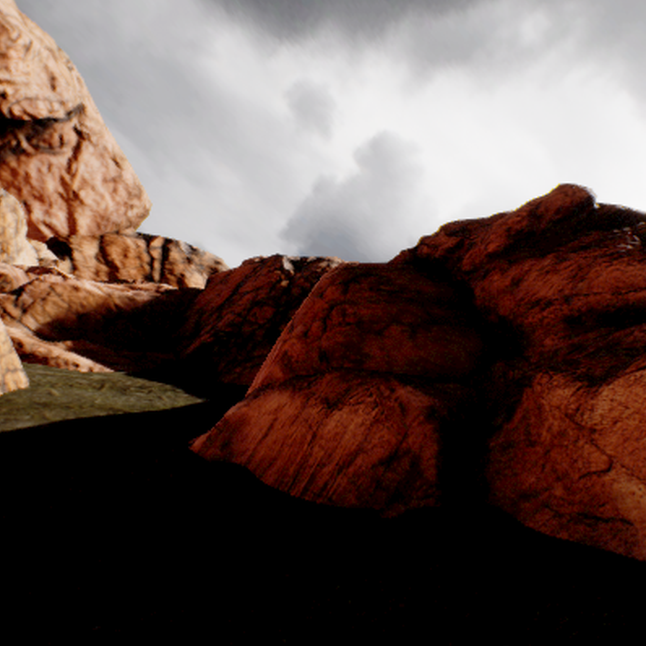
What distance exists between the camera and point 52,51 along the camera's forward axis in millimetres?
53883

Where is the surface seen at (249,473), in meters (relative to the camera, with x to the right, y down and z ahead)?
(-1.62, 3.23, 11.57)

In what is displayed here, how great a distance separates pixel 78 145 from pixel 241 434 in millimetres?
54349

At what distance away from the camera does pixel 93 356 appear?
86.9 feet

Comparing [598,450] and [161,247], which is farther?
[161,247]

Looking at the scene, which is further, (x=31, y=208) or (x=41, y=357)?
(x=31, y=208)

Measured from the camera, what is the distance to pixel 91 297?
3115 cm

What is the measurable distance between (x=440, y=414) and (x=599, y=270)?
12.8ft

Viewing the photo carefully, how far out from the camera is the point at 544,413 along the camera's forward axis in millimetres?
8072

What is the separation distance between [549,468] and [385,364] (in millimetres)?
4593

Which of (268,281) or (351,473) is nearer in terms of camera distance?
(351,473)

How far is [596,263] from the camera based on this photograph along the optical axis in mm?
9573

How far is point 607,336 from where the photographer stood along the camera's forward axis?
8.83 m

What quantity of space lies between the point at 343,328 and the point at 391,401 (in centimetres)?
275

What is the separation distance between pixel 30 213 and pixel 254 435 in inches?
2064

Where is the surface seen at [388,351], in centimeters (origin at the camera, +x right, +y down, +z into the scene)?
(149, 62, 1203)

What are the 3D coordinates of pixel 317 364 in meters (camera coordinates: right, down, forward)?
(-0.15, 0.97, 12.70)

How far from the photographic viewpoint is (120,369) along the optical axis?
86.2ft

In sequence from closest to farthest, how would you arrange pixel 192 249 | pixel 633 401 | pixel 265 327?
pixel 633 401, pixel 265 327, pixel 192 249

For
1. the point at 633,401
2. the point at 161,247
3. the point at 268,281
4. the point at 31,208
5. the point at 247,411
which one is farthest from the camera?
the point at 161,247

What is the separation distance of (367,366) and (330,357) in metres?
0.98

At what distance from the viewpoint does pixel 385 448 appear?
32.7 ft

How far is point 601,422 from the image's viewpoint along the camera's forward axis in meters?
7.22
